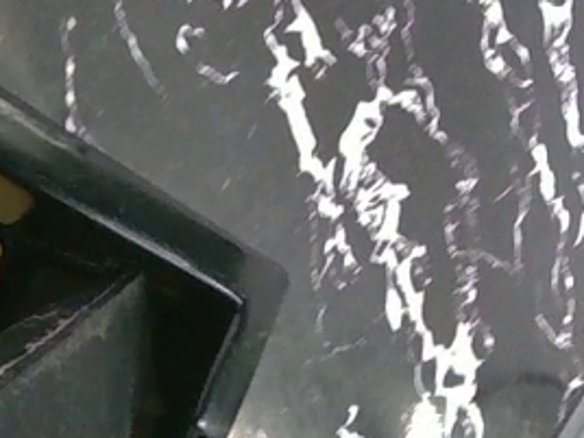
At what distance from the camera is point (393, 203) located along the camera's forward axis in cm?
30.0

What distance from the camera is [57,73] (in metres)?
0.203

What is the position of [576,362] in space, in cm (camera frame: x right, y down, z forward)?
(14.5, 7.4, 42.6)

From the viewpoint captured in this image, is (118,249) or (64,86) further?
(64,86)

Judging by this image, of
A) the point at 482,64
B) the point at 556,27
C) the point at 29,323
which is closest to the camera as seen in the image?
the point at 29,323

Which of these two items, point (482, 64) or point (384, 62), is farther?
point (482, 64)

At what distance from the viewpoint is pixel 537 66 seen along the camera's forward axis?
35.9cm

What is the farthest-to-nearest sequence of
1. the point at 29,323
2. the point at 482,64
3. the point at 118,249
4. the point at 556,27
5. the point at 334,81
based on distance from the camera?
the point at 556,27 → the point at 482,64 → the point at 334,81 → the point at 118,249 → the point at 29,323

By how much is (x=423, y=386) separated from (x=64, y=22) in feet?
0.651

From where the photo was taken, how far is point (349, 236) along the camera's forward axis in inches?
11.24

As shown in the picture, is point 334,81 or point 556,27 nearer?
point 334,81

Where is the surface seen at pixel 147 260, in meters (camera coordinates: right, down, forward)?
(-0.023, 0.006, 0.139)

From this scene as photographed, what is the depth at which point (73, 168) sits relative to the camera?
125 mm

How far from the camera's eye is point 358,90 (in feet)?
0.916

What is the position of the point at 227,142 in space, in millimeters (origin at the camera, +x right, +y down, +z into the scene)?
(-18, -22, 242)

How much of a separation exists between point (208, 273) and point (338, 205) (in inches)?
5.58

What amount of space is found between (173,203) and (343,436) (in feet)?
0.595

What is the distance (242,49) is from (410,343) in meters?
0.135

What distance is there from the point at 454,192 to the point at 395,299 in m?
0.050

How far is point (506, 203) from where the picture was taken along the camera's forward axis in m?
0.356

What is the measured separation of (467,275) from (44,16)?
0.669 ft

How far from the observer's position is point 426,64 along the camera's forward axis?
303mm

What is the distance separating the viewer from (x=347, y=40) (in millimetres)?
271
